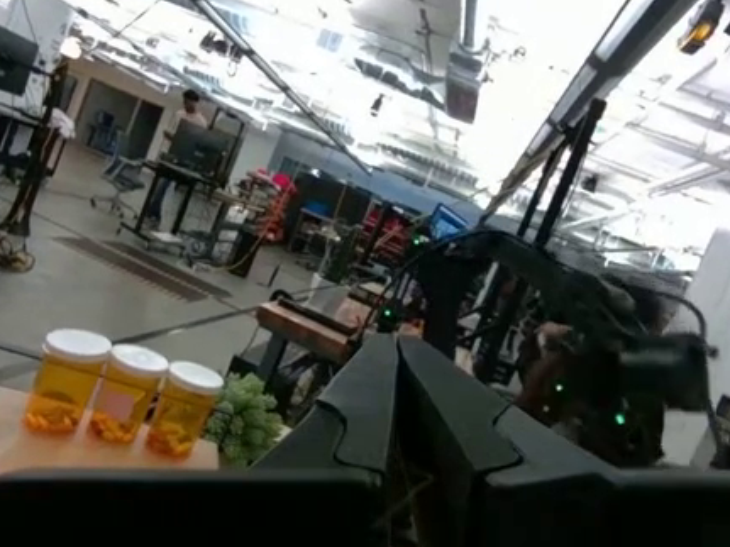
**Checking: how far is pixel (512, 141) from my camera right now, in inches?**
approximately 207.7 in

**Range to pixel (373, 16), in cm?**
approximately 492.7 cm

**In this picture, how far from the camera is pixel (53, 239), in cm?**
approximately 465.9 cm

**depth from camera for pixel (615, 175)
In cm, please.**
approximately 509.9 cm

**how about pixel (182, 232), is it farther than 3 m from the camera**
yes

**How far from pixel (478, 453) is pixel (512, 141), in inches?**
approximately 218.4 in

